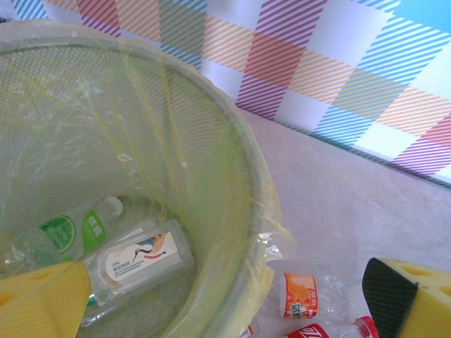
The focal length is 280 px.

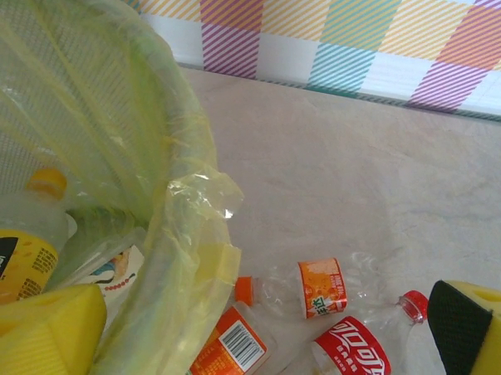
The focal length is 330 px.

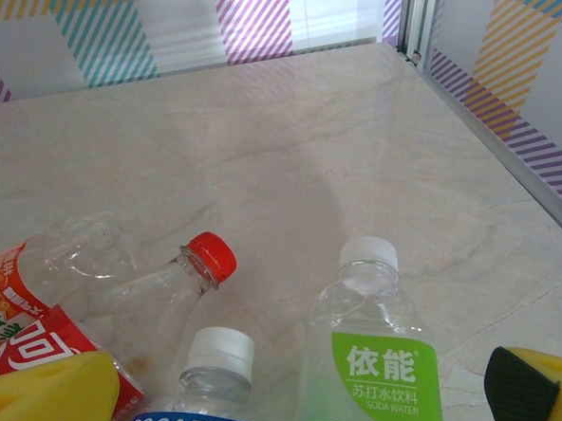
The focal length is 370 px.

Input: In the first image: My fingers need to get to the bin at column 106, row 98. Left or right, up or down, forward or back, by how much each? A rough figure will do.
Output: About 11 cm to the left, 2 cm up and 20 cm forward.
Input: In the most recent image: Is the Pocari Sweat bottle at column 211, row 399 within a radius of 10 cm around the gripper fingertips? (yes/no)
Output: Yes.
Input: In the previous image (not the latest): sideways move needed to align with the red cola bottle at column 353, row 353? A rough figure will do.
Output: 8 cm to the right to line up with the red cola bottle at column 353, row 353.
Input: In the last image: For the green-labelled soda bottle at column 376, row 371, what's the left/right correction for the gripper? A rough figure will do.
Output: Something like 3 cm to the right.
